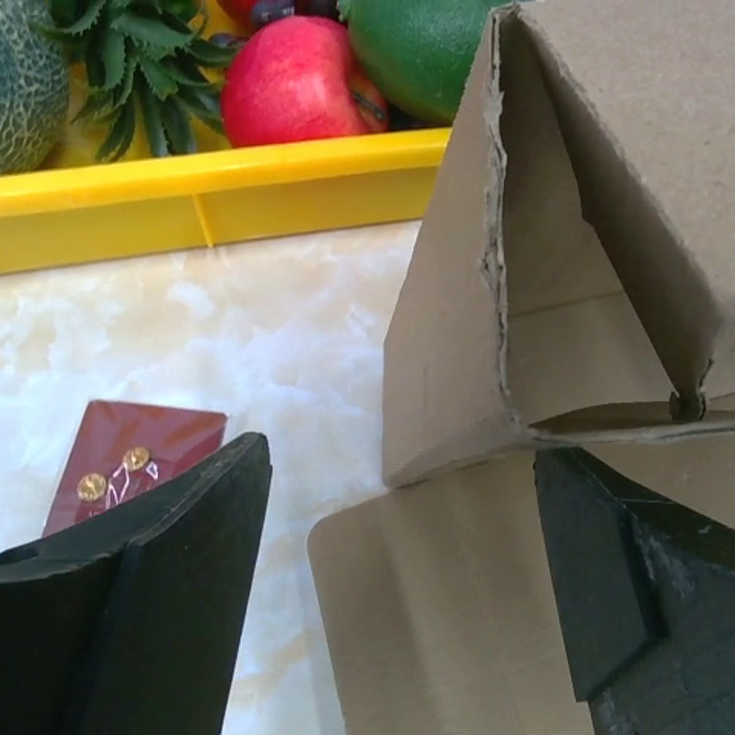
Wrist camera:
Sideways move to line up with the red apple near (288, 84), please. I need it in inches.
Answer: left 1.9 inches
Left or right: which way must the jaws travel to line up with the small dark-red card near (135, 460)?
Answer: left
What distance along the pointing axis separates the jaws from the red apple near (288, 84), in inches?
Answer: 6.8 inches
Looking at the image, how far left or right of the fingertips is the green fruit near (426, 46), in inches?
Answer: right 0.4 inches
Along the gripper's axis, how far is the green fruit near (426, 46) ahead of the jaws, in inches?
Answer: 6.5 inches
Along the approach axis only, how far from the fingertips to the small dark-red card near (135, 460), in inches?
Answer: 1.8 inches
